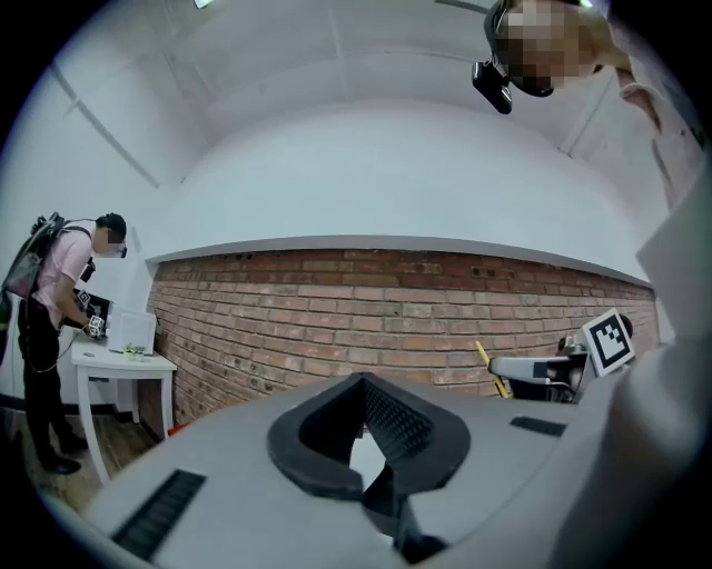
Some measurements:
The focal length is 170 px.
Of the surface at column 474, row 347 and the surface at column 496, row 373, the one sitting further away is the surface at column 474, row 347.
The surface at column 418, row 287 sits 62.6 cm from the camera.
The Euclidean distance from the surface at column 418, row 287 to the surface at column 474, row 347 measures 31.0 cm.
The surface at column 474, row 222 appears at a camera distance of 53.4 cm.
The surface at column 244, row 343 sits 63.7 cm from the camera.
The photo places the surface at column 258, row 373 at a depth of 58.7 cm.
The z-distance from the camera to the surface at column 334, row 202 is 63.4 cm.
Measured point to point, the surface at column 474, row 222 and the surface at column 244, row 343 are 106.7 cm apart.
